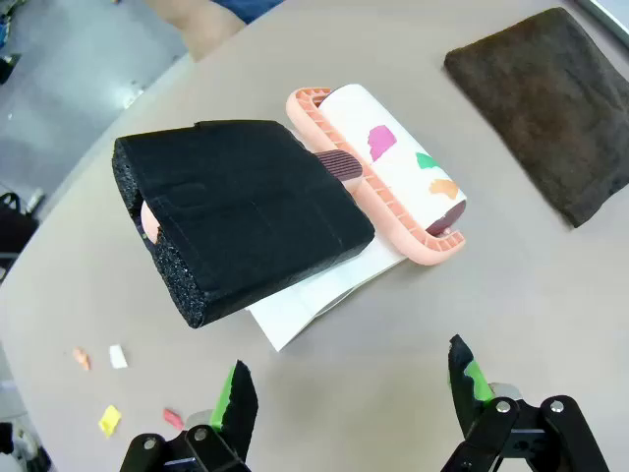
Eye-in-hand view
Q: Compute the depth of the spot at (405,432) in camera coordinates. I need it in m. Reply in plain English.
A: The spot at (405,432) lies at roughly 0.215 m from the camera.
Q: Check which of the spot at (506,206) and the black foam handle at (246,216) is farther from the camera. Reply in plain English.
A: Of the spot at (506,206) and the black foam handle at (246,216), the one with the larger depth is the spot at (506,206).
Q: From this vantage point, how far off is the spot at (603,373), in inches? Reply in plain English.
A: The spot at (603,373) is at a depth of 7.5 in.
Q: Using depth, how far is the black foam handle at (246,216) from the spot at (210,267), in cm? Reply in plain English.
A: As the crow flies, the black foam handle at (246,216) to the spot at (210,267) is 2.5 cm.
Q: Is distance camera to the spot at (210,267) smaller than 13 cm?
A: yes
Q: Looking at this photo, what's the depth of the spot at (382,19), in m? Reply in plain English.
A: The spot at (382,19) appears at a camera distance of 0.276 m.
